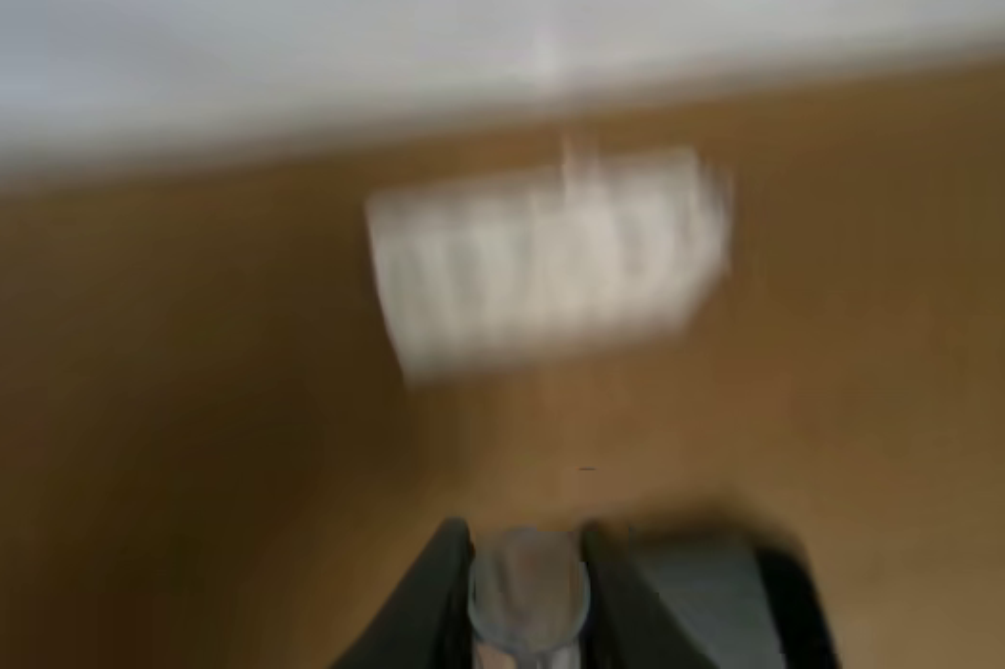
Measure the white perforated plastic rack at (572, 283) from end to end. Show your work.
Real size ~ 25.0 cm
Edge pixels: (378, 290), (729, 233)
Apparent size = sqrt((729 - 378)**2 + (290 - 233)**2) = 356 px
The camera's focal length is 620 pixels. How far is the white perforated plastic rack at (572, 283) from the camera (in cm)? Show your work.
Distance from the camera = focal length * real size / apparent size = 620 * 25.0 / 356 = 43.5 cm
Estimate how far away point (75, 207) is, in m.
0.426
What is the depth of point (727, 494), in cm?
36.8
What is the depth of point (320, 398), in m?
0.379
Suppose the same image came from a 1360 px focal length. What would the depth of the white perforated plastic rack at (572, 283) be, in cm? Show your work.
Distance from the camera = focal length * real size / apparent size = 1360 * 25.0 / 356 = 95.5 cm
